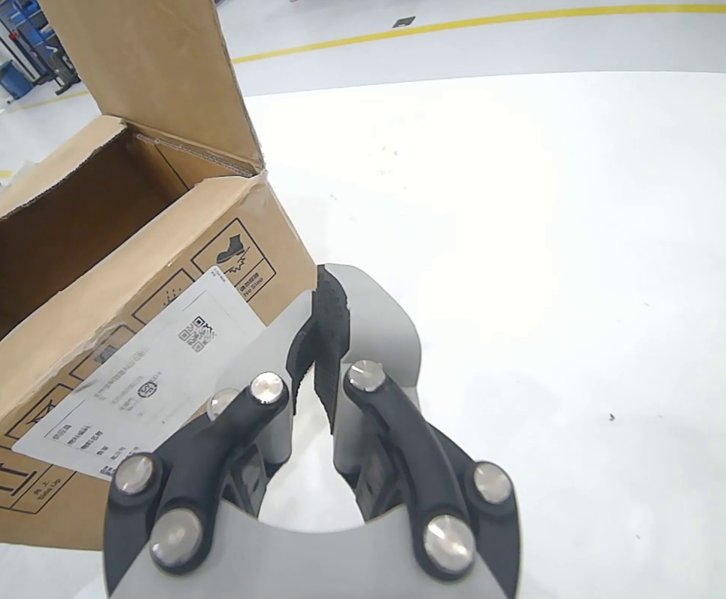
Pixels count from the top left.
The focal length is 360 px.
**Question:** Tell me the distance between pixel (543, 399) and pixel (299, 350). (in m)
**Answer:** 0.200 m.

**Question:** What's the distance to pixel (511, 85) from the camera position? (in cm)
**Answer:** 44.6 cm.

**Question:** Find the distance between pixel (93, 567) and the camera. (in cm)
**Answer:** 80.7 cm.

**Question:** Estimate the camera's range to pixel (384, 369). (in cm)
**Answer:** 9.4 cm.

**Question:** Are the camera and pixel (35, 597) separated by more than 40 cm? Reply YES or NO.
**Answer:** YES.

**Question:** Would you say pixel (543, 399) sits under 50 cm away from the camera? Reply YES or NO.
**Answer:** YES.

